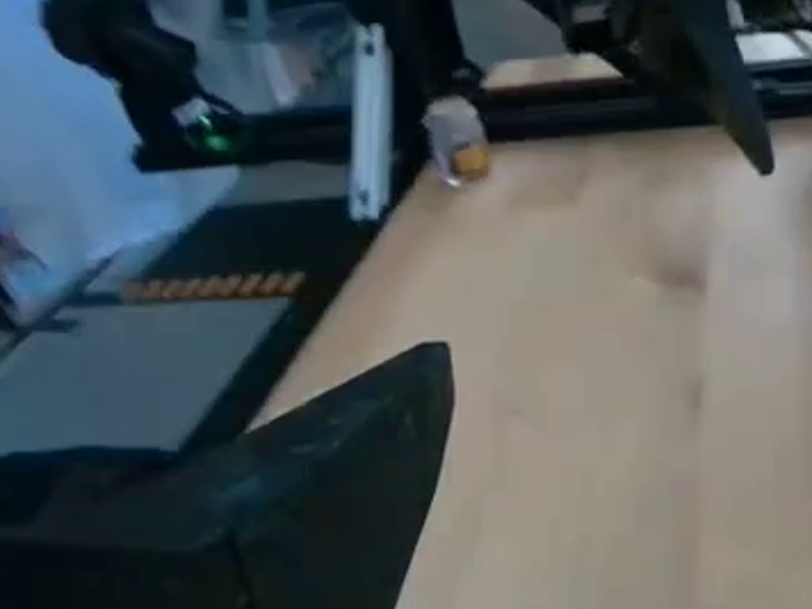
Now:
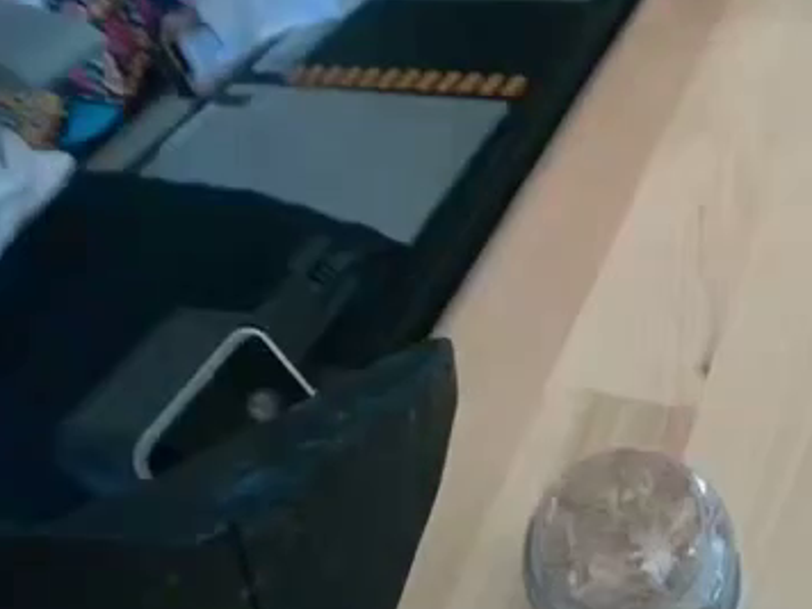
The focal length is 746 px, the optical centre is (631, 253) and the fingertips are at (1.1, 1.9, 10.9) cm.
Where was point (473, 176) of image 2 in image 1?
[247, 372]
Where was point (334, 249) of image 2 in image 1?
[97, 470]
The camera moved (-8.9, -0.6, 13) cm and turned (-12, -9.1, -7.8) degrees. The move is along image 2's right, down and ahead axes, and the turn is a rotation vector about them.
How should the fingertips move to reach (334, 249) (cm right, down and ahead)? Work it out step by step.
In image 1: (97, 470)
Lens distortion: too large to triangulate
Depth ≈ 22.8 cm
Right of the camera = (x − centre x) × depth / focal length = (334 − 631) × 22.8 / 746 = -9.1 cm
Down from the camera = (y − centre y) × depth / focal length = (249 − 253) × 22.8 / 746 = -0.1 cm
Offset = (right, down, depth) − fingertips = (-9.1, -0.1, 22.8) − (1.1, 1.9, 10.9) = (-10.2, -2.0, 11.9) cm
Between the fingers? no
